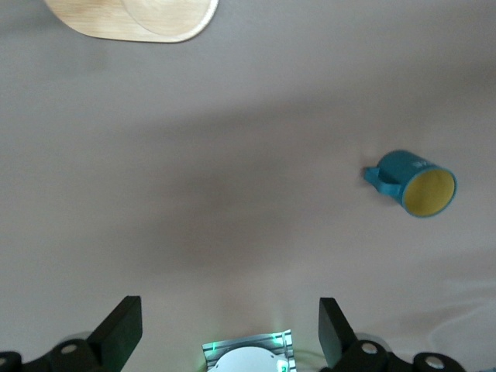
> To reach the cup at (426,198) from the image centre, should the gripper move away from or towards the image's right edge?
Towards.
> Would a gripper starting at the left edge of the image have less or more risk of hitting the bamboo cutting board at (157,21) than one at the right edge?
More.
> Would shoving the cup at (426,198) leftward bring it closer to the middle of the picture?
Yes.
